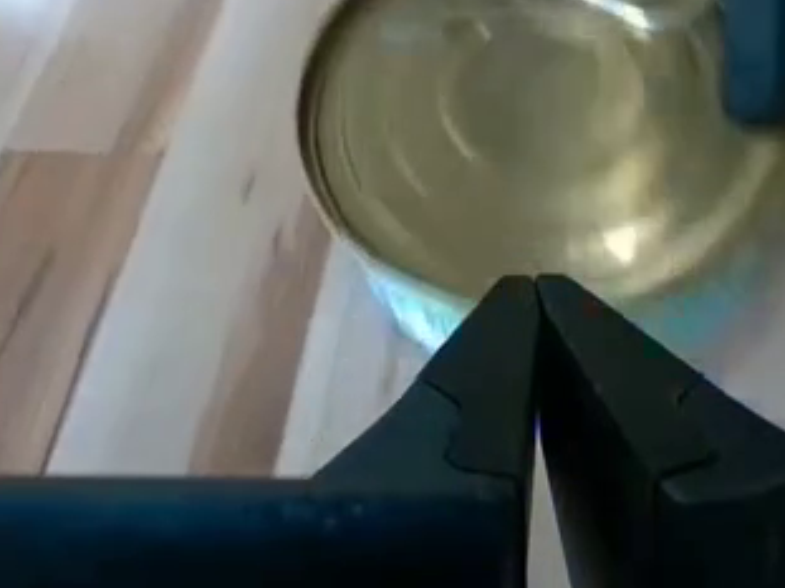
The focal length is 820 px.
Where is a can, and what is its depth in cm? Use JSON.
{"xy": [521, 145], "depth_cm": 15.9}
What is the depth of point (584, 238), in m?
0.150
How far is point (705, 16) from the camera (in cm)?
16.3
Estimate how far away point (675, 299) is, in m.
0.146
